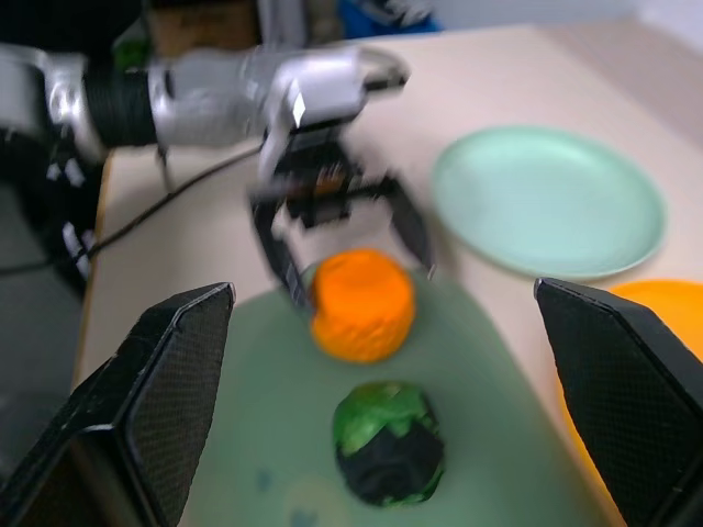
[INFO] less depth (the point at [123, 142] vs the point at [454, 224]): point at [123, 142]
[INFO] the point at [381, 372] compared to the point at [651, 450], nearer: point at [651, 450]
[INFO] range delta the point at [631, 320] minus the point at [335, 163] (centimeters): -20
